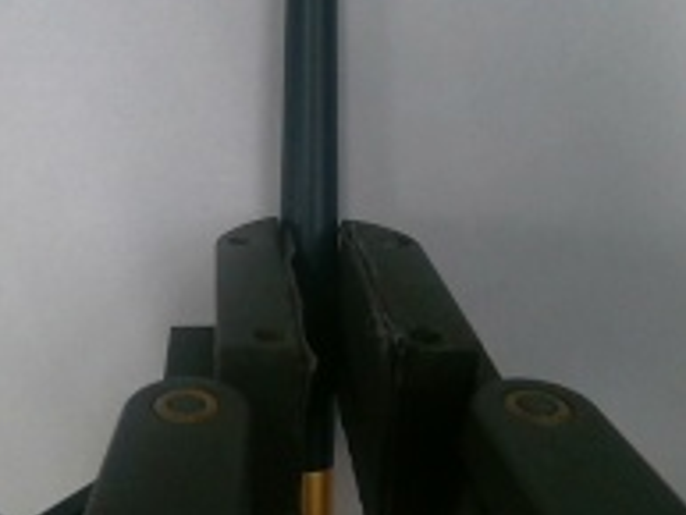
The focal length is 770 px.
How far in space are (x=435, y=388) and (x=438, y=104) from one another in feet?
0.160

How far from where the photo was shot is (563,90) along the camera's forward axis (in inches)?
4.44

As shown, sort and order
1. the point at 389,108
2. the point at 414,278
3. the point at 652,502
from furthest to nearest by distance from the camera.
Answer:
the point at 389,108 → the point at 414,278 → the point at 652,502

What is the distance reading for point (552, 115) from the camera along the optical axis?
4.44 inches

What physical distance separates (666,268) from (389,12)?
0.053 metres

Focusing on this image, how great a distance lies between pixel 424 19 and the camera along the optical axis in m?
0.109

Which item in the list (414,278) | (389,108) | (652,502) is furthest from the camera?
(389,108)

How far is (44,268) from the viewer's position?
0.105 m

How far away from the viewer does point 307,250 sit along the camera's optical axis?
94 mm

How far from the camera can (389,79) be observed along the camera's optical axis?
0.109 metres

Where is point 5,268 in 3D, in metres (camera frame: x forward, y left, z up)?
(0.104, 0.048, -0.001)

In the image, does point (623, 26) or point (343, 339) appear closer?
point (343, 339)

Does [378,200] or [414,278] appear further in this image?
[378,200]

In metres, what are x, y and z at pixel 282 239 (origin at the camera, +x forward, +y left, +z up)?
(0.091, 0.007, 0.002)

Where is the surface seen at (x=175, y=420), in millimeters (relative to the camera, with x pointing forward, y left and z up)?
(67, 15, -14)

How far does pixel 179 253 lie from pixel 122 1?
0.117 ft

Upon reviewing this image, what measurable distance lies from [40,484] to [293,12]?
0.076m

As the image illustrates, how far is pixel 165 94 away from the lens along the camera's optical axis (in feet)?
0.346

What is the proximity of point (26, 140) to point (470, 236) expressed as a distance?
0.209 ft

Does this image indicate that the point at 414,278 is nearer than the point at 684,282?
Yes

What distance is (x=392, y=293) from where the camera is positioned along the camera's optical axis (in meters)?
0.082

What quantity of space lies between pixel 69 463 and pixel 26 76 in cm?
5.6

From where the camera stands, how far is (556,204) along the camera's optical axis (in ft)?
0.373
